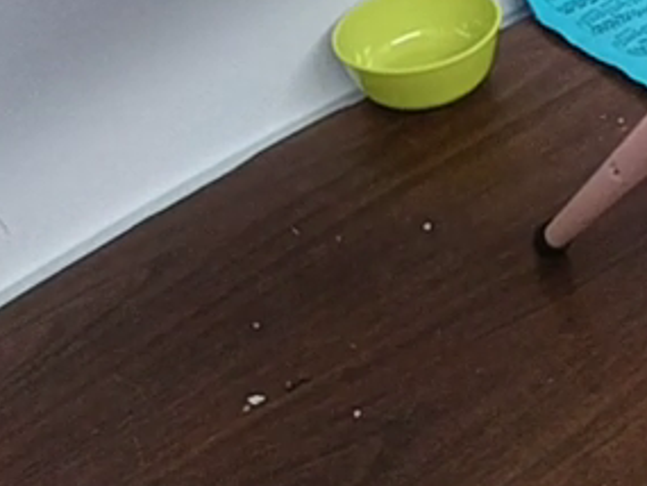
<question>Give the 3D distance separating the spot at pixel (271, 223) and the spot at pixel (577, 42). (in millimeters)</question>
<answer>251 mm</answer>
<question>what is distance of the spot at pixel (577, 42) to the camera
(in millimeters)</question>
<answer>508 mm</answer>
<question>Judging from the image, how far is the spot at pixel (353, 434) from the spot at pixel (343, 48) in millimeters?</question>
<answer>273 mm</answer>
<question>Is the spot at pixel (353, 434) less than 620 mm from the camera?</question>
<answer>yes</answer>
<question>How much is the distance from the spot at pixel (12, 480) to the spot at pixel (475, 110) in millimeters?</question>
<answer>366 mm</answer>
<question>What's the additional depth of the spot at pixel (94, 244) compared with the spot at pixel (12, 480) in millimeters?</question>
<answer>115 mm</answer>
<question>The spot at pixel (271, 223) is how far from the camera in millimeters?</question>
<answer>470 mm</answer>
<question>What's the camera's distance to the spot at pixel (475, 110) in millimeters?</question>
<answer>492 mm</answer>
